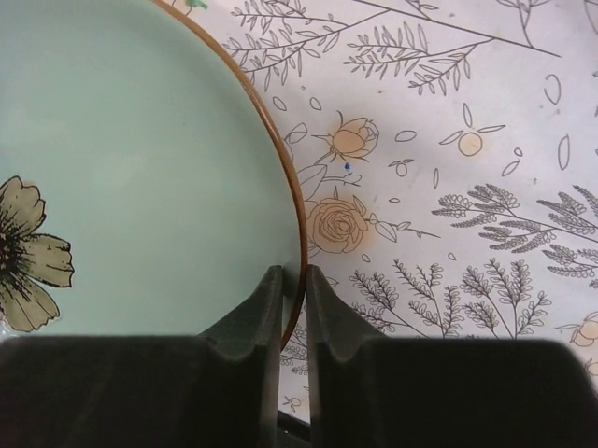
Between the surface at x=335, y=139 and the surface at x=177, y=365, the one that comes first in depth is the surface at x=177, y=365.
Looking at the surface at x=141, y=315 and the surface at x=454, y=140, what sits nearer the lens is the surface at x=454, y=140.
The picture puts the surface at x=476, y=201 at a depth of 153 mm.
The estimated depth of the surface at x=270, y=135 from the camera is 137 mm.
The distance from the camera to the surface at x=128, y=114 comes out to 153 mm.
